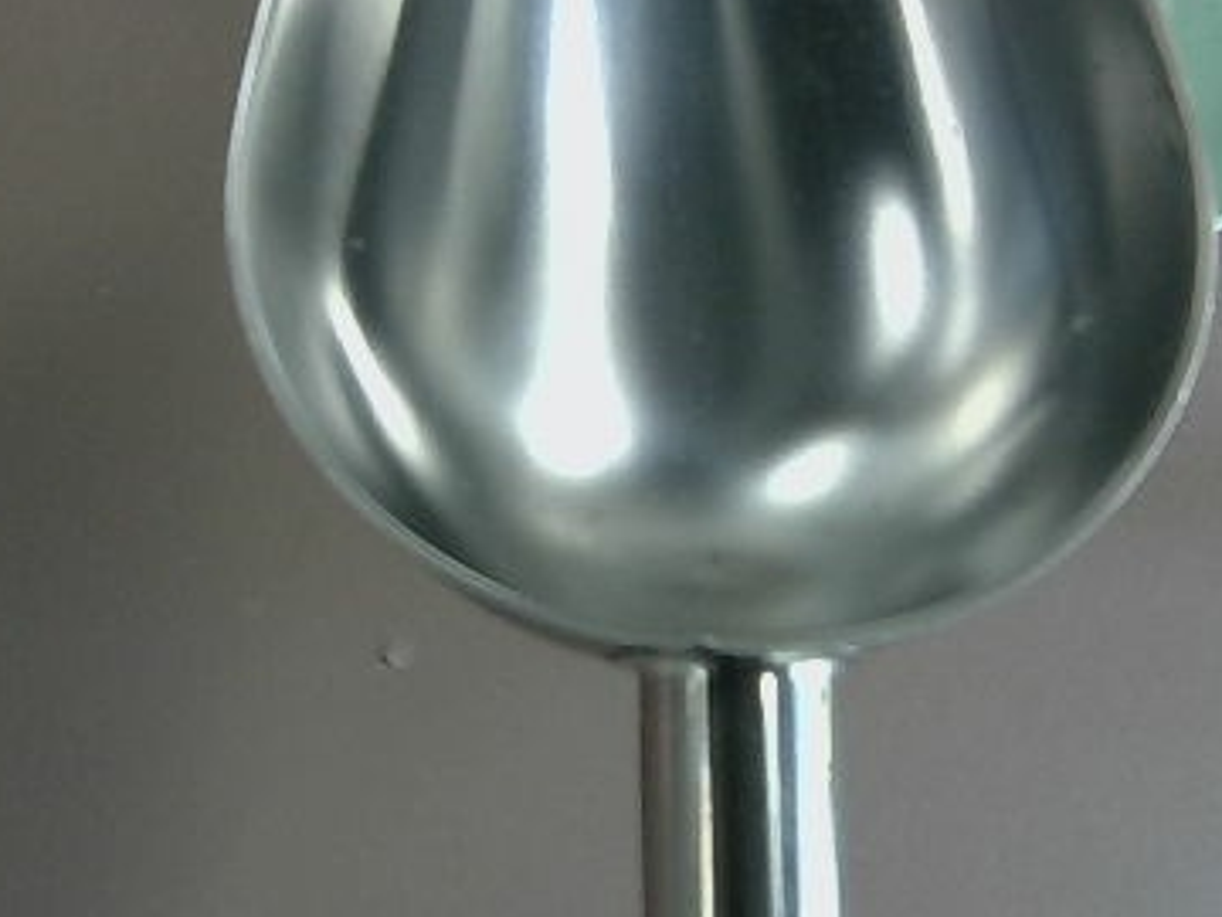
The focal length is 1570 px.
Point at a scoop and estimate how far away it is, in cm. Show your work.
Location: (721, 215)
Endpoints: (280, 400), (1179, 400)
Apparent size = 1179 - 280 = 899 px
True size: about 8.4 cm
Depth = focal length * true size / apparent size = 1570 * 8.4 / 899 = 14.7 cm
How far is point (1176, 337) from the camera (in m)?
0.149
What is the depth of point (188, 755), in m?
0.349
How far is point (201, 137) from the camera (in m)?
0.363
